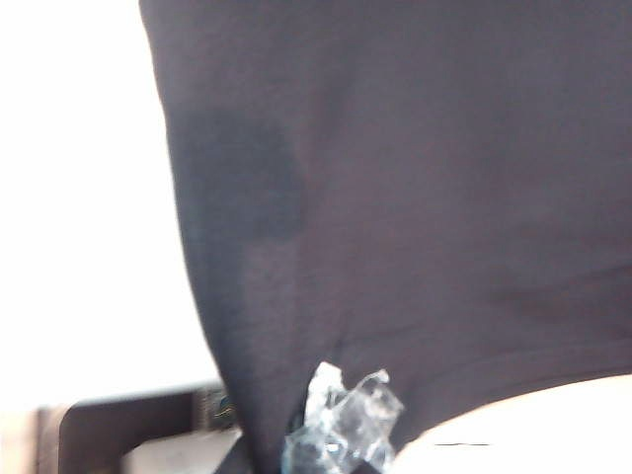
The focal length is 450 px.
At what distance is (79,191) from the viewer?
0.150 meters

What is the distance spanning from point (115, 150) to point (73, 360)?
7.2cm

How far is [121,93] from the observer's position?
15.2 cm

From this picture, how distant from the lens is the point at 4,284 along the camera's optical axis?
14.0 cm

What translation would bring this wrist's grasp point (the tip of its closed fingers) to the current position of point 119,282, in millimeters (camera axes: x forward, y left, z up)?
(62, 62, 22)

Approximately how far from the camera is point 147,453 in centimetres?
16.4

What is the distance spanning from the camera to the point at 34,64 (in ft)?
0.466

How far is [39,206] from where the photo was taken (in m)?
0.144

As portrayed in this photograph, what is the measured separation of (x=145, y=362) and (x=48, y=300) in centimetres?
3.9

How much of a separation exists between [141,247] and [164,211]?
15 mm

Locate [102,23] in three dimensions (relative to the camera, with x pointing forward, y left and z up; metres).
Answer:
(0.151, 0.074, 0.072)

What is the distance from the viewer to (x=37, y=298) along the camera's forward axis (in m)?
0.145

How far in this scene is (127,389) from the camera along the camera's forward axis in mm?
160

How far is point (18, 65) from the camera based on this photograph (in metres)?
0.140

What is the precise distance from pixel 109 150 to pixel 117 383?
8.1 cm

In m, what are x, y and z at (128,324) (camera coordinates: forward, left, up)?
(0.159, 0.069, -0.031)

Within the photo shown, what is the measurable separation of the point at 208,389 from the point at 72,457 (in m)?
0.049

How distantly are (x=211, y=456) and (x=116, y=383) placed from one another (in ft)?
0.159

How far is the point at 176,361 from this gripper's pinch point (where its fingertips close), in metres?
0.087

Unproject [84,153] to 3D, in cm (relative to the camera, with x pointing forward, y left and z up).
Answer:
(15.0, 8.0, 2.8)
